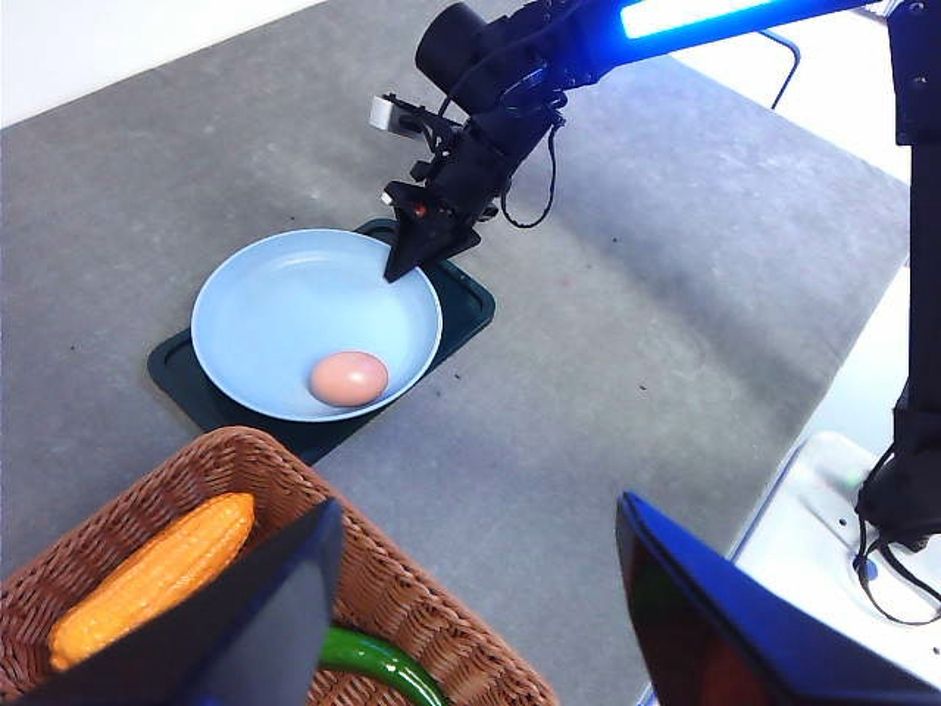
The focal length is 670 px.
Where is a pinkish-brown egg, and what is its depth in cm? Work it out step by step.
Position in the image: (347, 378)
Edge pixels: (310, 379), (387, 379)
Size in the image = 387 − 310 = 77 px
Actual size ≈ 6.0 cm
Depth = focal length × actual size ÷ size in the image = 670 × 6.0 ÷ 77 = 52.2 cm
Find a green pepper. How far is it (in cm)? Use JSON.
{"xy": [347, 650], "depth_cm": 40.3}
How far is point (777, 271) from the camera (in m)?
0.739
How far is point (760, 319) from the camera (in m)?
0.690
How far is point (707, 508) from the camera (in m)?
0.549
